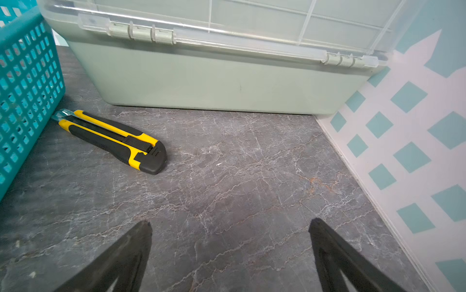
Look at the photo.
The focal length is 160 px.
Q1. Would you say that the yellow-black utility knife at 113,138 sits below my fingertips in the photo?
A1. No.

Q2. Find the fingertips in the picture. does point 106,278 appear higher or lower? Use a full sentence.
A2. Point 106,278 is lower in the picture.

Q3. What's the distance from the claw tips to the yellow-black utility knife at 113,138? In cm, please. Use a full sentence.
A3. Measured at the fingertips, my distance to the yellow-black utility knife at 113,138 is 17.9 cm.

